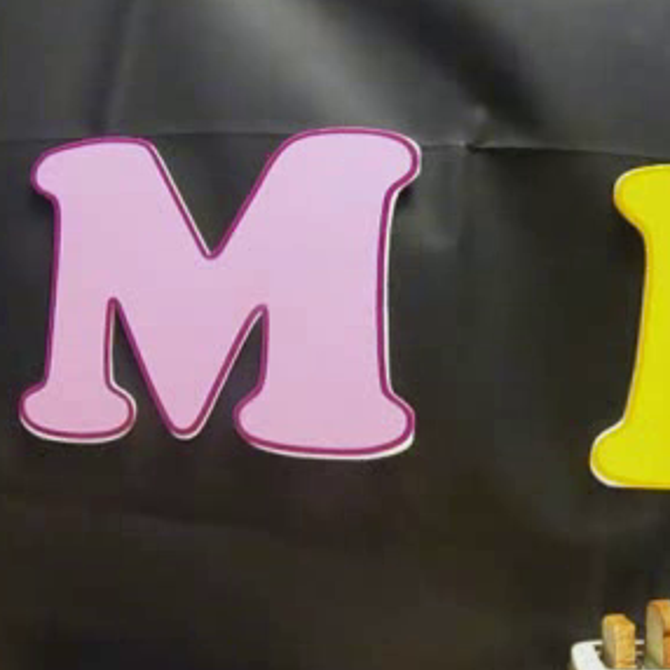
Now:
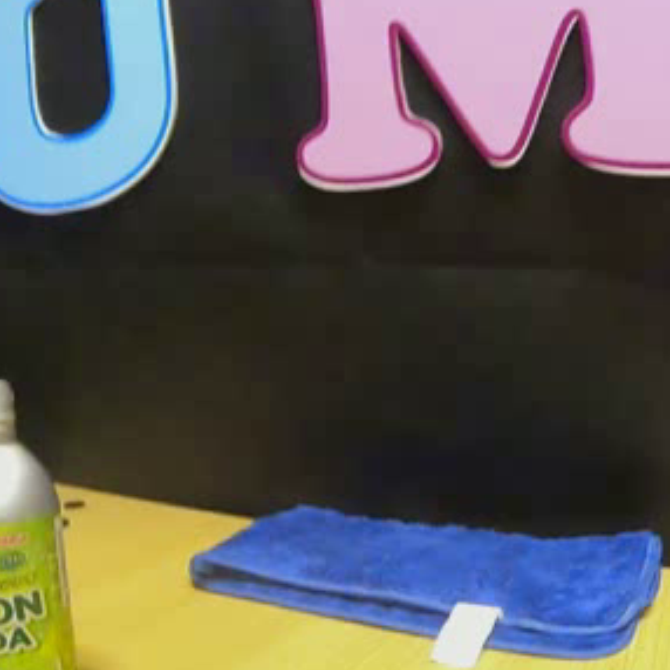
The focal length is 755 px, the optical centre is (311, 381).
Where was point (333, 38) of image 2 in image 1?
[62, 304]
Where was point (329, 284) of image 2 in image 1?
[35, 514]
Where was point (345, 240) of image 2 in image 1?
[53, 477]
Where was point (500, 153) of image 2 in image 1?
[181, 427]
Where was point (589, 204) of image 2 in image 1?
[251, 474]
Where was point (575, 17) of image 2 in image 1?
[260, 311]
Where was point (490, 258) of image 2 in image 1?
[168, 511]
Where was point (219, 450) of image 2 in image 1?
out of view
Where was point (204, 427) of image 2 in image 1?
out of view
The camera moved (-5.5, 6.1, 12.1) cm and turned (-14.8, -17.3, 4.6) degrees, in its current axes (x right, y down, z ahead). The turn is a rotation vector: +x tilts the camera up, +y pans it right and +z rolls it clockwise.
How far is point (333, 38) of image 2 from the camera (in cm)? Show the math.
Match in image 1: (62, 304)
Lens distortion: too large to triangulate
Depth by eye ≈ 54.5 cm
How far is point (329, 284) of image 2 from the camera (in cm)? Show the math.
Match in image 1: (35, 514)
Lens distortion: too large to triangulate
Depth by eye ≈ 61.0 cm
